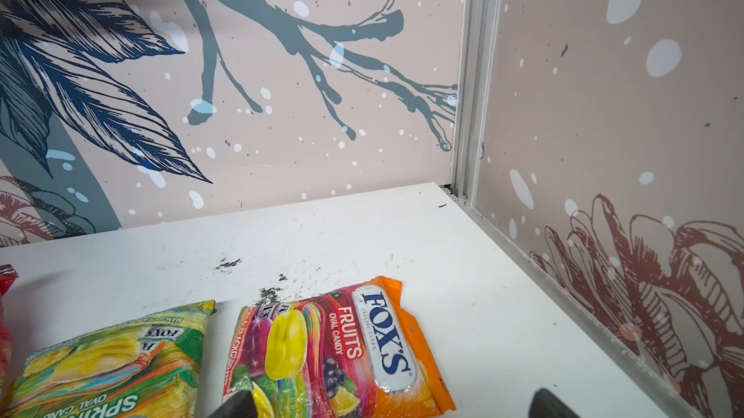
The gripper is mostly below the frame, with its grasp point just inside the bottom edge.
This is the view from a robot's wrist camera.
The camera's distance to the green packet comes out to 174 mm.
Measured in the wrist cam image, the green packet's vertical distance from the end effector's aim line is 79 mm down.
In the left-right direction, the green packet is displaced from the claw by 187 mm to the left.
